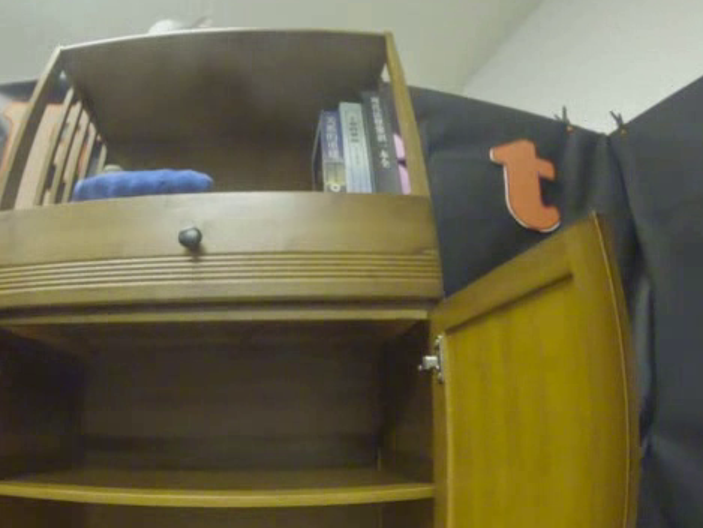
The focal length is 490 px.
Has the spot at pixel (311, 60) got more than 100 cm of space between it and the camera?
no
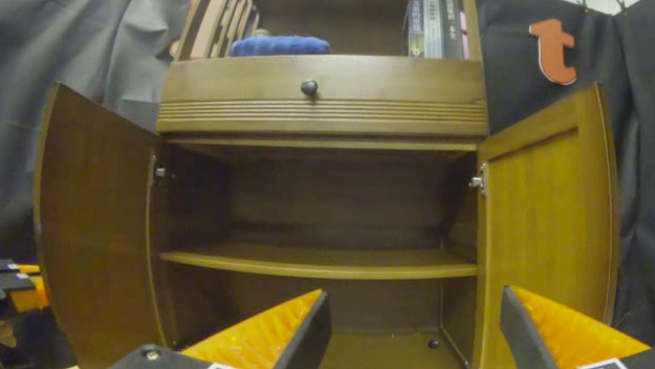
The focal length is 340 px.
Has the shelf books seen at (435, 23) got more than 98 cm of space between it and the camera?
no
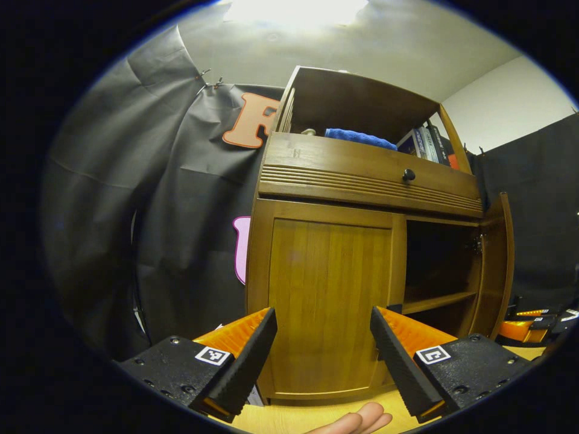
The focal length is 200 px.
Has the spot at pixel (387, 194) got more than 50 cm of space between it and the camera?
no
